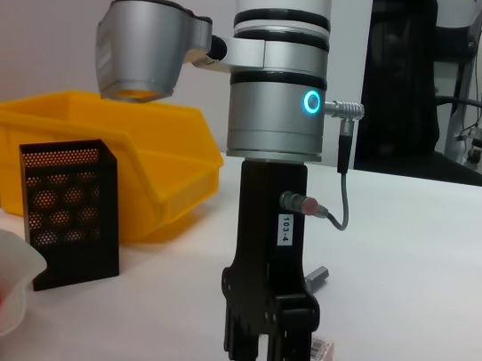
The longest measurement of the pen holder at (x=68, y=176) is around 128 millimeters.
